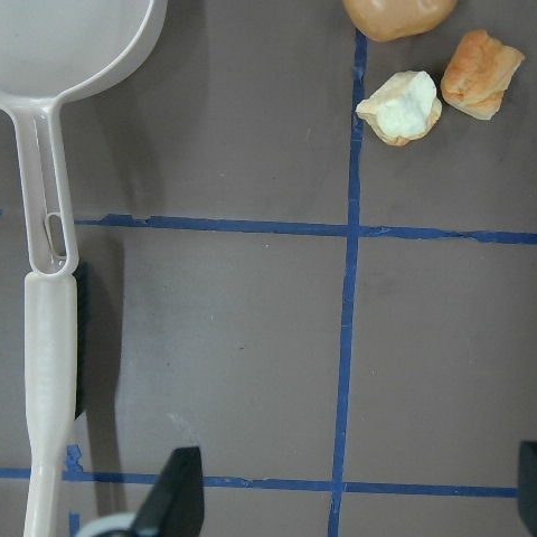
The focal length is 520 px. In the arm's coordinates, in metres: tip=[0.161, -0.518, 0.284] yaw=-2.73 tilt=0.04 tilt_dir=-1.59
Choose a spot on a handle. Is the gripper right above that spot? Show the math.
Handle: pixel (50, 297)
Where the gripper would land: (327, 308)
Offset right in the image ≈ -0.216 m
Offset up in the image ≈ 0.023 m
Image right, in the arm's axes = (cos(yaw), sin(yaw)) = (cos(-2.73), sin(-2.73)) = (-0.916, -0.400)
Image up, in the arm's axes = (-sin(yaw), cos(yaw)) = (0.400, -0.916)
Move = offset right * image right + offset up * image up = -0.216 * (-0.916, -0.400) + 0.023 * (0.400, -0.916) = (0.207, 0.065) m
Goal = tip + move = (0.161, -0.518) + (0.207, 0.065) = (0.368, -0.453) m
Length of the move = sqrt(0.207^2 + 0.065^2) = 0.217 m
Lined up (within 0.02 m)? 0.217 >= 0.02, so no
